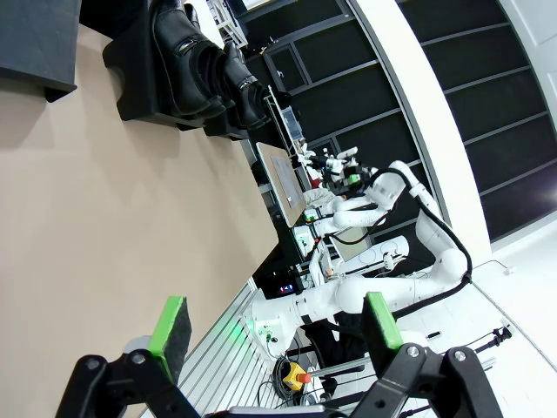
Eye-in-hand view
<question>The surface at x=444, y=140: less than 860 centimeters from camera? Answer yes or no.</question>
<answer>Yes.</answer>
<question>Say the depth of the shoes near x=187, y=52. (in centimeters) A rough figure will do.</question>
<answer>47 centimeters.</answer>
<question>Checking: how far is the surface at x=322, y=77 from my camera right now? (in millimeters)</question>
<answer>4673 millimeters.</answer>
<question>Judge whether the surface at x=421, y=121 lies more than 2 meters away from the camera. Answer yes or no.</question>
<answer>Yes.</answer>
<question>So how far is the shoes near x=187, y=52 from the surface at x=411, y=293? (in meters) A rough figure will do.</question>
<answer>0.85 meters.</answer>
